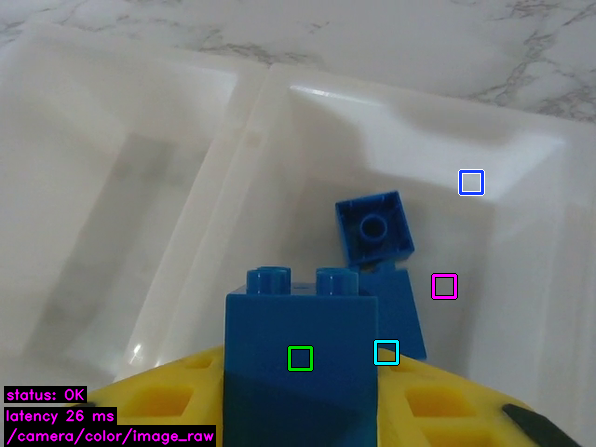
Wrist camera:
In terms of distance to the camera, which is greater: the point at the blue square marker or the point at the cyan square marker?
the point at the blue square marker
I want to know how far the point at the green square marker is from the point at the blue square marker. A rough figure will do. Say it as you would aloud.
thirteen centimetres
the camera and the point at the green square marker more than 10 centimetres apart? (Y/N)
N
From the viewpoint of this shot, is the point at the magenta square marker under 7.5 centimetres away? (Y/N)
N
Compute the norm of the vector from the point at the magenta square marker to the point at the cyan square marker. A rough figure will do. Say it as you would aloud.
eleven centimetres
